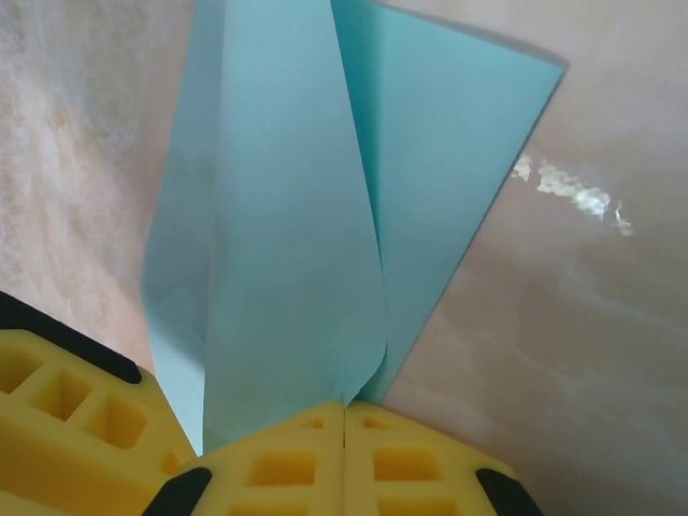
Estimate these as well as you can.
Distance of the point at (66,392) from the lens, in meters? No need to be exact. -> 0.08 meters
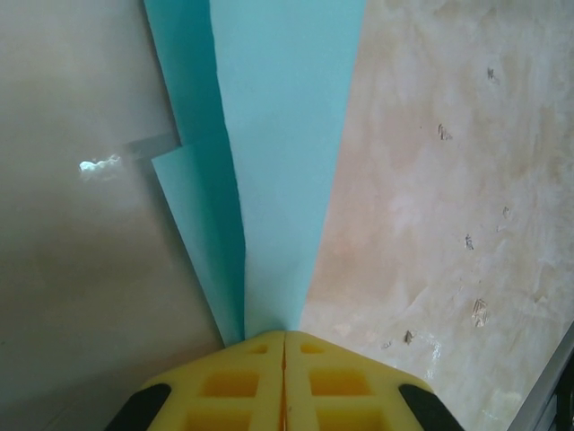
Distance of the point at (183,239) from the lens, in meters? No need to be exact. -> 0.07 meters
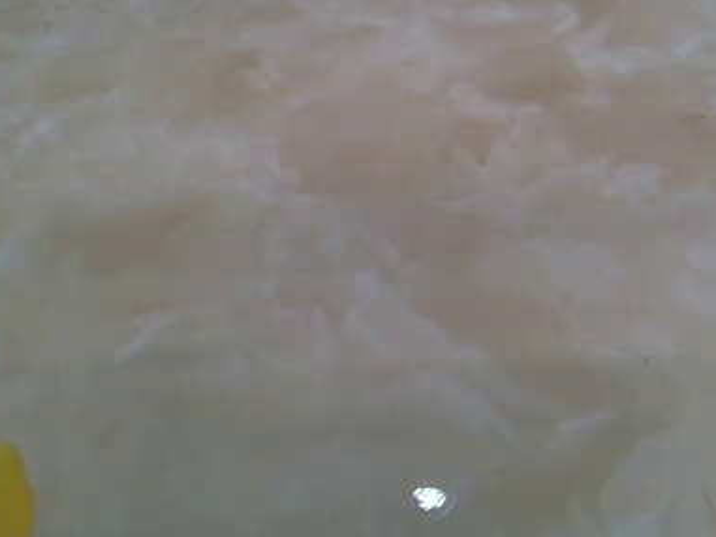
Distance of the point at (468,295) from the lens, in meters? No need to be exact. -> 0.21 meters
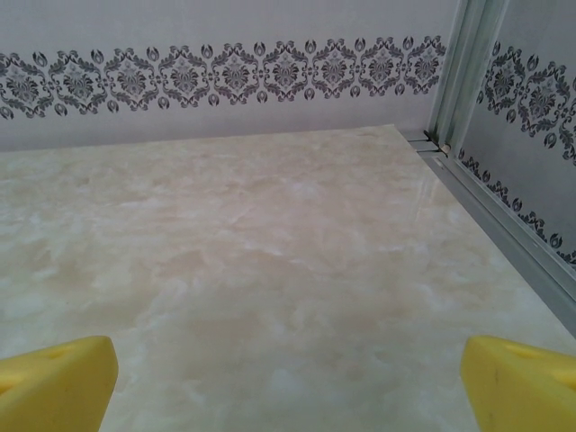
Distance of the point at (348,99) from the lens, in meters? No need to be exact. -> 0.46 meters
